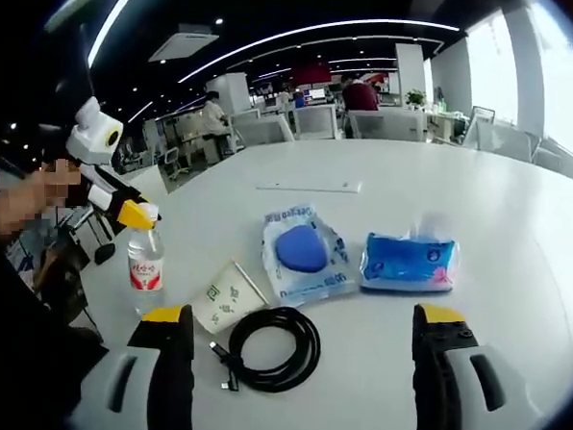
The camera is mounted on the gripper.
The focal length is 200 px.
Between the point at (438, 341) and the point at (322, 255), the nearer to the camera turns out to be the point at (438, 341).
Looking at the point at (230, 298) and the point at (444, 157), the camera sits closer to the point at (230, 298).
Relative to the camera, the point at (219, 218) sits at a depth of 50.9 cm.
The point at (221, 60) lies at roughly 405.7 cm from the camera.
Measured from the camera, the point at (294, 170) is 70.3 cm away.
